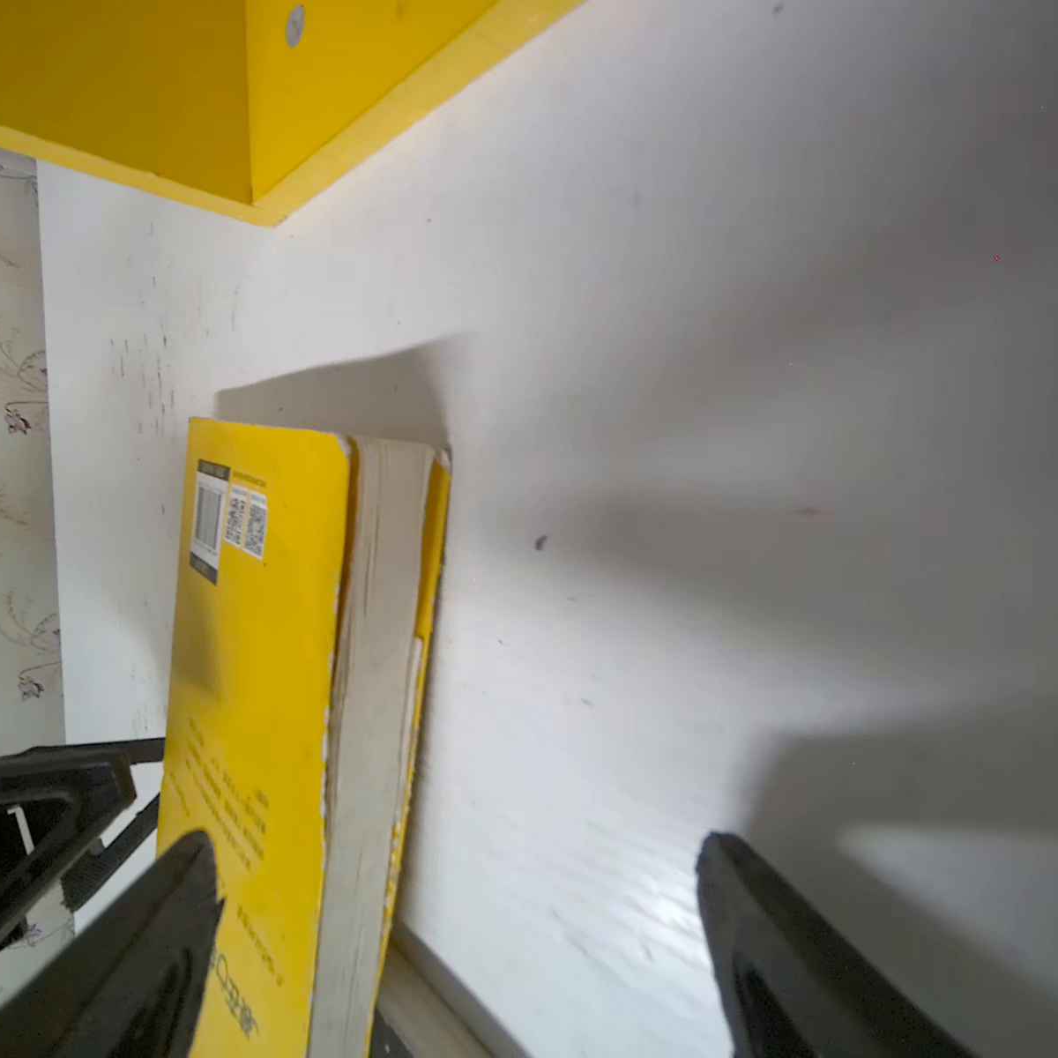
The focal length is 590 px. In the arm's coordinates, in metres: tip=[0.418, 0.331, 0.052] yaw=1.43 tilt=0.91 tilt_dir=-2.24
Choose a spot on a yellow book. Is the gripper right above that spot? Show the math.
Yellow book: pixel (313, 516)
Going straight down, the gripper lands at: (594, 776)
Error right in the picture ≈ -0.063 m
Error up in the picture ≈ 0.049 m
Picture right, in the arm's axes = (cos(yaw), sin(yaw)) = (cos(1.43), sin(1.43)) = (0.140, 0.990)
Picture up, in the arm's axes = (-sin(yaw), cos(yaw)) = (-0.990, 0.140)
Move = error right × picture right + error up × picture up = -0.063 × (0.140, 0.990) + 0.049 × (-0.990, 0.140) = (-0.057, -0.056) m
Target = tip + move = (0.418, 0.331) + (-0.057, -0.056) = (0.361, 0.275) m
Length of the move = √((-0.057)² + (-0.056)²) = 0.080 m
Lined up (within 0.02 m)? 0.080 ≥ 0.02, so no
